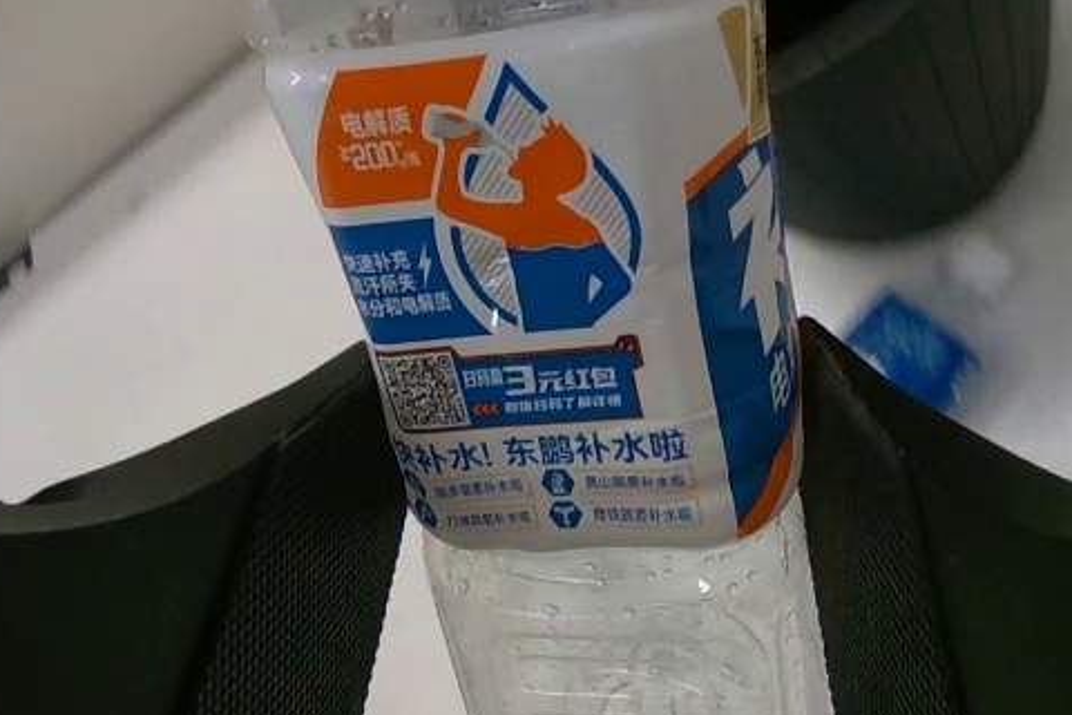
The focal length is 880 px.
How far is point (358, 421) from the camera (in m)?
0.113
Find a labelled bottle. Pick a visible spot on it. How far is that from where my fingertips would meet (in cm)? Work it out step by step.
Where the fingertips would meet: pixel (608, 339), depth ≈ 14.9 cm
Labelled bottle: pixel (503, 10), depth ≈ 9.3 cm
Ahead = object depth - fingertip depth = 9.3 - 14.9 = -5.6 cm
Right of the fingertips ≈ -0.9 cm
Down from the fingertips ≈ -4.1 cm
Distance = √(ahead² + right² + down²) = √((-5.6)² + (-0.9)² + (-4.1)²) = 7.0 cm
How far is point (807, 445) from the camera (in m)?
0.128
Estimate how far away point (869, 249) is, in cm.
48.3
